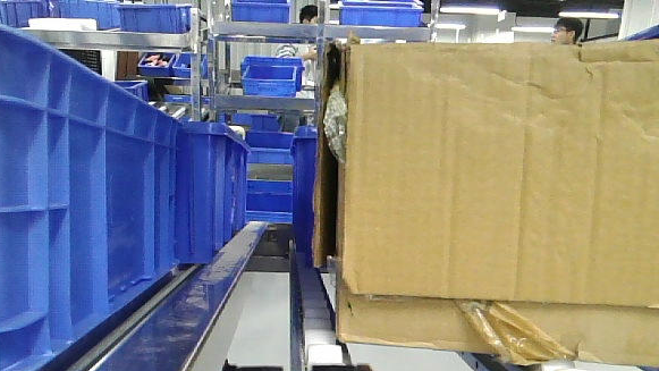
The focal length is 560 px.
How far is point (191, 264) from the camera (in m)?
0.68
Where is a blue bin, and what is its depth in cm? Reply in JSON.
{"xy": [304, 138], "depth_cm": 65.0}
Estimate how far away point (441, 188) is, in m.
0.34
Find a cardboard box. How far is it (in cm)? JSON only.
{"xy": [498, 176], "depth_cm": 33.5}
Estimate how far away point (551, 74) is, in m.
0.33
